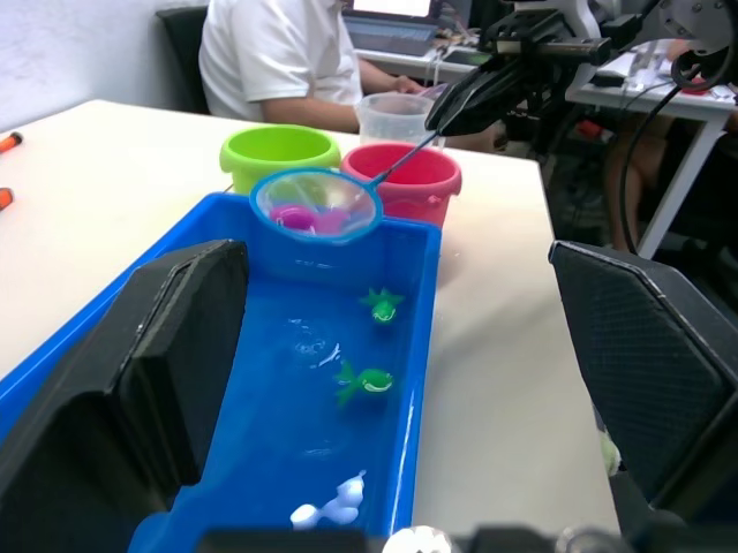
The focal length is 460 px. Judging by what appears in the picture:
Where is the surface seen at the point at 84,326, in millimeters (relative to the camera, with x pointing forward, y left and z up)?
(238, 150, -27)

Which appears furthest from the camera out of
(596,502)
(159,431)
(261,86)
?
(261,86)

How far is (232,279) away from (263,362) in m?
0.241

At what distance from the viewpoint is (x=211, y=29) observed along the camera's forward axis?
900 mm

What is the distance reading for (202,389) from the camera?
70 mm

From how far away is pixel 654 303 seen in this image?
6.6 centimetres

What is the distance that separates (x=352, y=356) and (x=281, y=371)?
0.050m

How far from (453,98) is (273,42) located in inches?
26.68

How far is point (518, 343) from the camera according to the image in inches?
14.61

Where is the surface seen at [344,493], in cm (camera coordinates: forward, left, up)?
(24.1, 1.3, -11.7)

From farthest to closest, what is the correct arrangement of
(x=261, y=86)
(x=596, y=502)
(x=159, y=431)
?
1. (x=261, y=86)
2. (x=596, y=502)
3. (x=159, y=431)

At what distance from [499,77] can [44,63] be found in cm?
77.3

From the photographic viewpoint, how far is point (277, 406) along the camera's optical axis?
0.936 feet

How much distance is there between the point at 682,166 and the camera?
115.3 centimetres

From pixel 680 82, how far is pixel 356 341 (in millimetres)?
317

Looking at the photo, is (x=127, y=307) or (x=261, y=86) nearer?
(x=127, y=307)

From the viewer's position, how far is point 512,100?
31.9cm

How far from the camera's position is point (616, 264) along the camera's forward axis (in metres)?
0.075

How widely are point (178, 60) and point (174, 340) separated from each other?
1079mm

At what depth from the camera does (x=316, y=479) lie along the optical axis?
0.248 m

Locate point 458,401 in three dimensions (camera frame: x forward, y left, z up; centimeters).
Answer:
(31.3, -6.2, -8.7)

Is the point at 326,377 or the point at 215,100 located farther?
the point at 215,100

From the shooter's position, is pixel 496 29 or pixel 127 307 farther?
pixel 496 29
